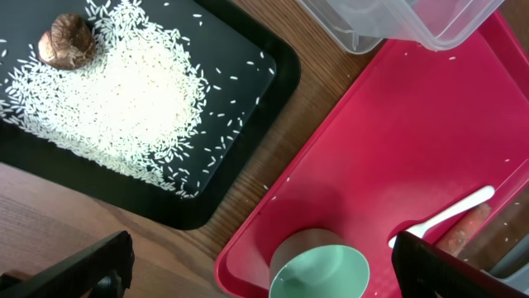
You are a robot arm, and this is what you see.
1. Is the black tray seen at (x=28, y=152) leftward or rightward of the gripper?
left
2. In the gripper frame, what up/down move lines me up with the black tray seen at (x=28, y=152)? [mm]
26 down
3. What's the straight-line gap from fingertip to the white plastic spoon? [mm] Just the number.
391
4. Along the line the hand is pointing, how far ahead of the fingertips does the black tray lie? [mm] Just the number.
124
